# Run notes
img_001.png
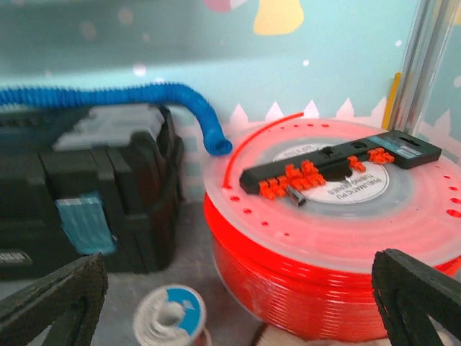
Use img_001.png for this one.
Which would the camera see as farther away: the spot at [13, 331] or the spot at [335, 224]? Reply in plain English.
The spot at [335, 224] is further.

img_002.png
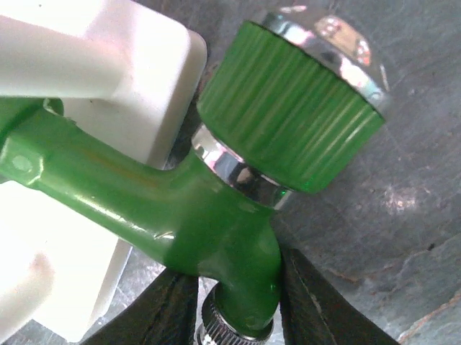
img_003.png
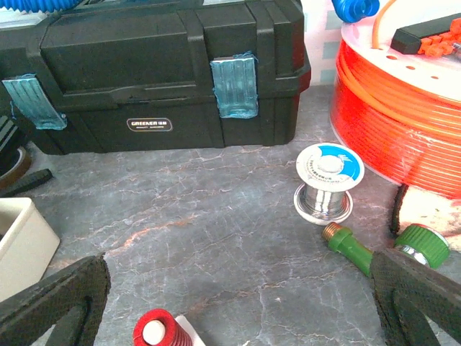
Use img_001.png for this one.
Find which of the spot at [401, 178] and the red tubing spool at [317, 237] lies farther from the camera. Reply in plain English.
My answer is the spot at [401, 178].

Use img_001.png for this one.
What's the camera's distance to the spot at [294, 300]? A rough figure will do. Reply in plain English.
The depth is 26 cm.

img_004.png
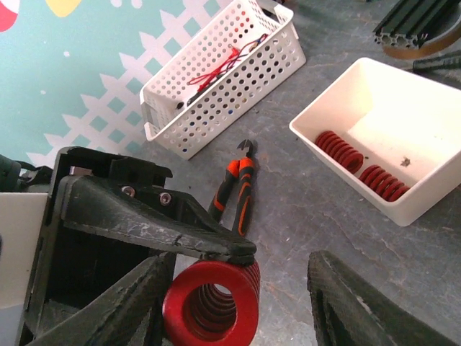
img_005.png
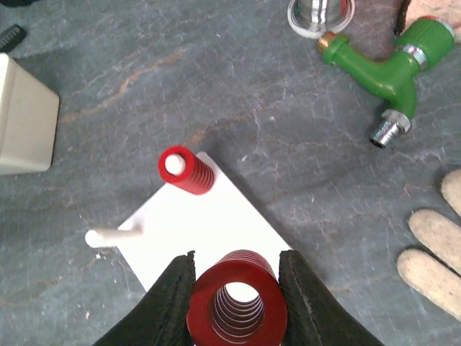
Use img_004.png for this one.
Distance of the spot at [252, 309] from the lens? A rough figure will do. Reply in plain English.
8 cm or so.

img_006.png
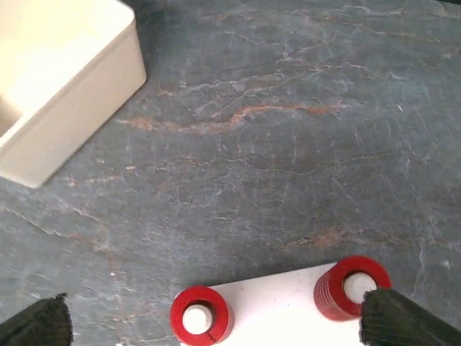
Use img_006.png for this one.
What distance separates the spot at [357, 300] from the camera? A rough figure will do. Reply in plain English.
The depth is 18 cm.

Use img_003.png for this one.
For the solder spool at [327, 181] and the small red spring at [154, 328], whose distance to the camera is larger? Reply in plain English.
the solder spool

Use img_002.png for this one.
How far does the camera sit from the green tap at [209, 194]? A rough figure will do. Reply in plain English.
It's roughly 7 cm from the lens.

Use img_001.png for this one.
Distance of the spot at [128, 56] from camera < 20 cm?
No.

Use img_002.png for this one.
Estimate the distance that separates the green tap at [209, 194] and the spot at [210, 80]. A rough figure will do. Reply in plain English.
I'd say 3 cm.

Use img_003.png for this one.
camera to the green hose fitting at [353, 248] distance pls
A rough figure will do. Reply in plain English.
Depth: 26 cm.

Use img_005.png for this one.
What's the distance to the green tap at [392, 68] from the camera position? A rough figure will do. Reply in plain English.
The green tap at [392, 68] sits about 23 cm away.

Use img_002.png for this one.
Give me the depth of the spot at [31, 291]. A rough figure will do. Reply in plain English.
Maybe 9 cm.

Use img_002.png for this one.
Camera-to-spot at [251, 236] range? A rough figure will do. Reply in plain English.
I'd estimate 8 cm.

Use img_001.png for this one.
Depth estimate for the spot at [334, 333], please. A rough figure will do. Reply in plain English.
Somewhere near 26 cm.

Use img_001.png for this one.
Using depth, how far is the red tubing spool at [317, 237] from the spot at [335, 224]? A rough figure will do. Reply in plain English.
Looks like 3 cm.

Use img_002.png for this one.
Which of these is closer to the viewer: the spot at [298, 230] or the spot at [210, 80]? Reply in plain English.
The closer one is the spot at [210, 80].

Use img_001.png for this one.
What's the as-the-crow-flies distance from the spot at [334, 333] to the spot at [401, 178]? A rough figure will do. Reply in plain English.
Best guess: 18 cm.

